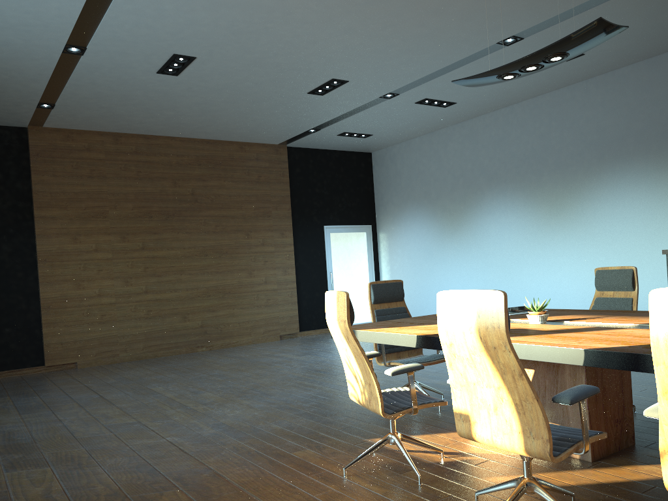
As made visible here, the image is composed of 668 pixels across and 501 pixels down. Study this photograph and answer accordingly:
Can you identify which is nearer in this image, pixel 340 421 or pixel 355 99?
pixel 340 421

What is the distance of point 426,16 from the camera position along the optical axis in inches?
227

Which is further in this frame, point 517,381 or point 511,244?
point 511,244

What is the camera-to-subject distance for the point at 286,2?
5.26m

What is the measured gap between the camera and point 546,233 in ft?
29.2

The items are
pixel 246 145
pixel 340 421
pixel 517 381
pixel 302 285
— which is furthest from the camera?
pixel 302 285

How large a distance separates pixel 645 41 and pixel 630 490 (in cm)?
589

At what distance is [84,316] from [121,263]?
101cm

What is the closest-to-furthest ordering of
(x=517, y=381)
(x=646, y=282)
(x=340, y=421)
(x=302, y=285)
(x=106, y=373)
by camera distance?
1. (x=517, y=381)
2. (x=340, y=421)
3. (x=646, y=282)
4. (x=106, y=373)
5. (x=302, y=285)

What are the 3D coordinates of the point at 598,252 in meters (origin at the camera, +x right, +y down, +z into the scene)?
(3.76, -0.35, 8.21)

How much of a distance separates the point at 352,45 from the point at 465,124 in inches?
169

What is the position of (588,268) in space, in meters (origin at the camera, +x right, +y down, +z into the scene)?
(3.68, -0.13, 8.37)

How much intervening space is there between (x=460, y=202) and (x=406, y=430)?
668 cm

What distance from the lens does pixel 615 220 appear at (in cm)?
798

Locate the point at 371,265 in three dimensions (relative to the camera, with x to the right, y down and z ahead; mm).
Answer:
(797, -256, 12283)

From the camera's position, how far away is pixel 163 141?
9.77m

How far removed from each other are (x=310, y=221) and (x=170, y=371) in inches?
180

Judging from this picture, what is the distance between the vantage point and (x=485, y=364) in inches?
99.7

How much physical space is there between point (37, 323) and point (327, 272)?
5.30 meters

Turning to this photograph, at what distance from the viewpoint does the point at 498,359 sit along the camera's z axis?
245 cm

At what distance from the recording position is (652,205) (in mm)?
7553

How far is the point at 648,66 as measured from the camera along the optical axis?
7.48 meters

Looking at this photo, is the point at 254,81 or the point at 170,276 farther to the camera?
the point at 170,276
